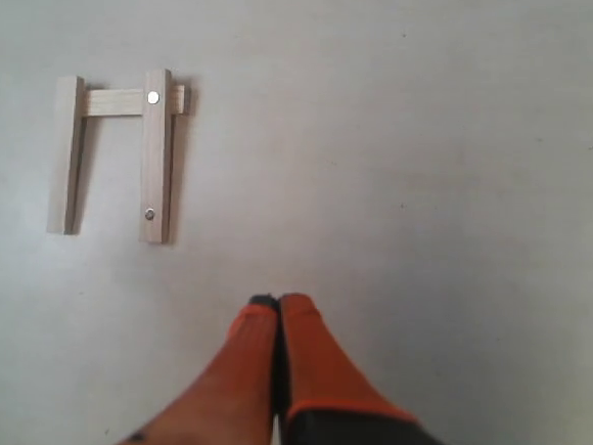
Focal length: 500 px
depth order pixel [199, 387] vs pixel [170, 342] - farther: pixel [170, 342]
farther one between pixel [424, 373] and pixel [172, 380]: pixel [172, 380]
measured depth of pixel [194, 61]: 12 inches
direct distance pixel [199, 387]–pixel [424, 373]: 8 inches
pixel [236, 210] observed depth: 12 inches
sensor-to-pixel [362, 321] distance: 10 inches
